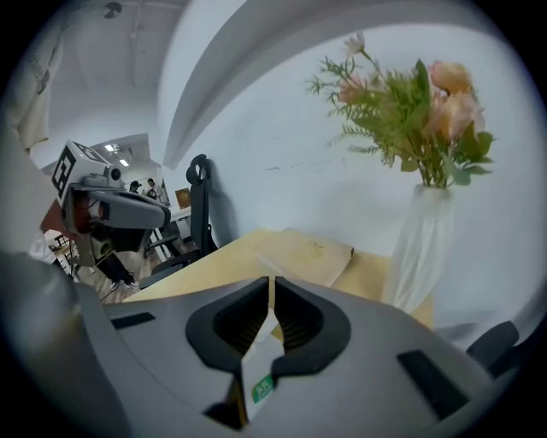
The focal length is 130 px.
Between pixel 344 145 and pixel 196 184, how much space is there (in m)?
0.839

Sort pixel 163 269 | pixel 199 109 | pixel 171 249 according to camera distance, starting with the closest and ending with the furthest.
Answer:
1. pixel 199 109
2. pixel 163 269
3. pixel 171 249

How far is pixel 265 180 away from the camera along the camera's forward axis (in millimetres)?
481

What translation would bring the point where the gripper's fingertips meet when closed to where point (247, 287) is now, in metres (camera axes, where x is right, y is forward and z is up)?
(-0.013, -0.015, -0.002)

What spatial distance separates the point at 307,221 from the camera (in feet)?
1.350

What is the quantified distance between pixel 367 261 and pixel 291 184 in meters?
0.312

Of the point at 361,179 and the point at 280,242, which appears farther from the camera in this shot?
the point at 280,242

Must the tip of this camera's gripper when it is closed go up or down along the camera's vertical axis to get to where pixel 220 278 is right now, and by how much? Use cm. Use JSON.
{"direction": "down", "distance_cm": 11.9}

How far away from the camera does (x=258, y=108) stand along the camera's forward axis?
38.0 cm

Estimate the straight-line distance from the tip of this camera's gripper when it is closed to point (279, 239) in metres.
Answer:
0.281

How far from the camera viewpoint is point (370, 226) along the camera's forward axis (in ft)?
0.921

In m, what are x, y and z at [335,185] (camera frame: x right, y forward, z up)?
(0.163, 0.314, 0.080)

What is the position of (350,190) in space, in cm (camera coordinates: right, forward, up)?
(19.3, 29.0, 6.3)

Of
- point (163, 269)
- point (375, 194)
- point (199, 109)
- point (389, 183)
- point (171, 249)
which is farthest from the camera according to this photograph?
point (171, 249)

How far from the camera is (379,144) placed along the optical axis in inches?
4.67

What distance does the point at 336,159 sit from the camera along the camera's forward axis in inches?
11.38

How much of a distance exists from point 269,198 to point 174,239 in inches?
38.32

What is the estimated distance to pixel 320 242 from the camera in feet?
1.073

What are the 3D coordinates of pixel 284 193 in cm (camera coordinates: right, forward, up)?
(3.8, 44.1, 7.6)

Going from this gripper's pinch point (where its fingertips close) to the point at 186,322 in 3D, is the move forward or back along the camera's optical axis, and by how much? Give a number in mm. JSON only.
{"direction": "back", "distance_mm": 66}

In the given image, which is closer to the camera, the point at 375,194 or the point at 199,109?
the point at 375,194

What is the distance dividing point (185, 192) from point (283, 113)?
4.886ft

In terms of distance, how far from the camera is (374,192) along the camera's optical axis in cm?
25.2

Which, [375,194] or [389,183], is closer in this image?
[389,183]

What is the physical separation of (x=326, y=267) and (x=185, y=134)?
1.457m

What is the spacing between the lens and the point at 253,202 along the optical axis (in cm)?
57.8

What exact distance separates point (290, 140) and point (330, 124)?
128 millimetres
